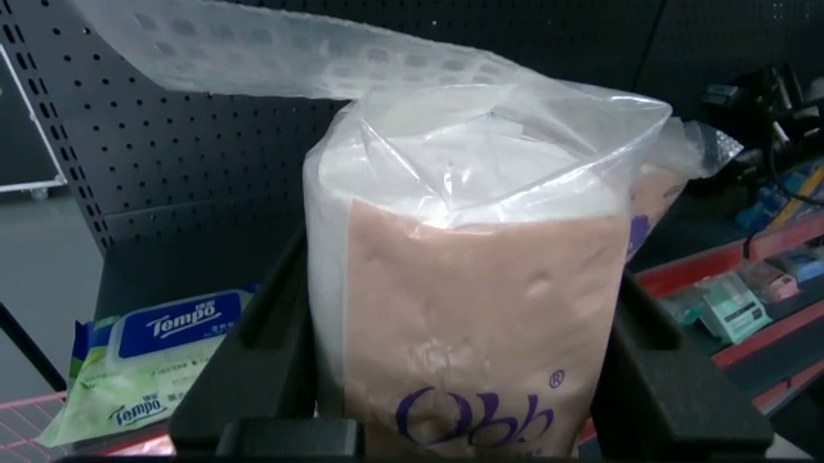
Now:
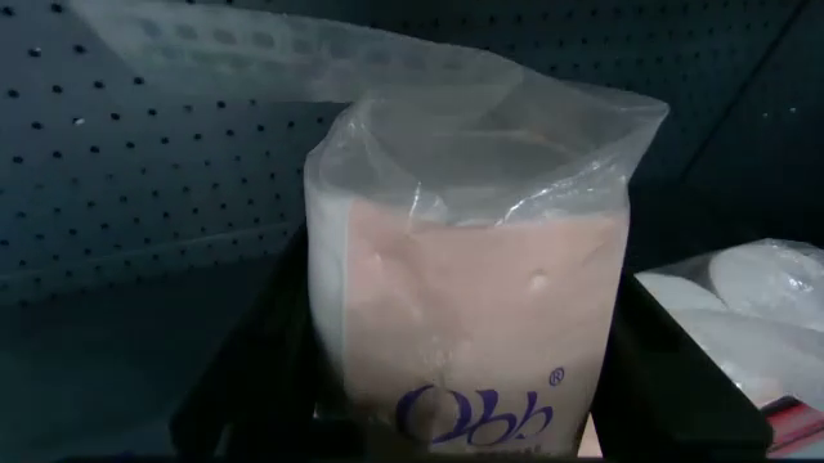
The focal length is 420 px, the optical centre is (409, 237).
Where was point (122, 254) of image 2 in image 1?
[236, 199]
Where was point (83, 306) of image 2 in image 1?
[206, 238]
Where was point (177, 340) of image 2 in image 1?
[282, 252]
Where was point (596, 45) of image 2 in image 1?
[536, 61]
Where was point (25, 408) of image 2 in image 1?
[188, 290]
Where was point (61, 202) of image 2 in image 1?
[207, 155]
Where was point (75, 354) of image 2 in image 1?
[211, 263]
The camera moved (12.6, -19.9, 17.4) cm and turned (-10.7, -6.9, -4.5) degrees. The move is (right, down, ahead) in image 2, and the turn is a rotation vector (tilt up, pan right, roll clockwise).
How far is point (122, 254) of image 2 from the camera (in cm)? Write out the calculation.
In image 1: (236, 199)
Lens distortion: small
Corrected for the turn = (236, 199) rotated by (10.7, 6.9, 4.5) degrees = (294, 109)
Parallax in x = 294 - 122 = 172 px
Pixels from centre = 294 - 409 = -115 px
Depth = (focal length * move right - pixels from centre * move ahead) / parallax = (420 * 12.6 - (-115) * 17.4) / 172 = (5292 - (-2001)) / 172 = 7293 / 172 = 42.4 cm
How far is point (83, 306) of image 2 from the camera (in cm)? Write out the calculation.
In image 1: (206, 238)
Lens distortion: small
Corrected for the turn = (206, 238) rotated by (10.7, 6.9, 4.5) degrees = (266, 147)
Parallax in x = 266 - 83 = 183 px
Pixels from centre = 266 - 409 = -143 px
Depth = (focal length * move right - pixels from centre * move ahead) / parallax = (420 * 12.6 - (-143) * 17.4) / 183 = (5292 - (-2488.2)) / 183 = 7780.2 / 183 = 42.5 cm
